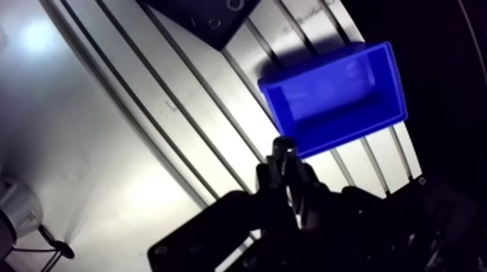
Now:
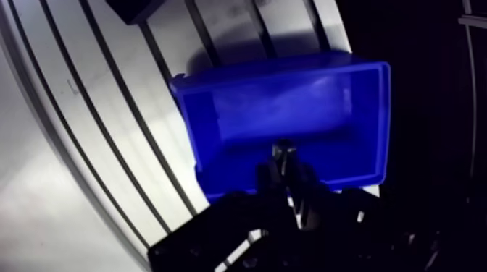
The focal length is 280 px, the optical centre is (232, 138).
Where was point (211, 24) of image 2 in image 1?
[272, 42]
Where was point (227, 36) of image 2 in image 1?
[283, 48]
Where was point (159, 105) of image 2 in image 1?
[245, 106]
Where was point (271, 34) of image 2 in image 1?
[311, 41]
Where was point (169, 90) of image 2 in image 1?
[252, 94]
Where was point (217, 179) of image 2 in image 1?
[300, 144]
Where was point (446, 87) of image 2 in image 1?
[451, 53]
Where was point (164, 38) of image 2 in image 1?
[241, 57]
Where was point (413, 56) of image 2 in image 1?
[415, 32]
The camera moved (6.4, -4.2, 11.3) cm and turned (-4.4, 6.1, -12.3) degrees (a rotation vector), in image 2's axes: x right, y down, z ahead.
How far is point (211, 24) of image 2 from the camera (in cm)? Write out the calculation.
Same point in image 1: (272, 42)
Lens distortion: too large to triangulate
Depth by eye ≈ 23.7 cm
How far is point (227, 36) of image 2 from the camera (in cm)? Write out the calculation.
Same point in image 1: (283, 48)
Lens distortion: too large to triangulate
Depth by eye ≈ 24.2 cm
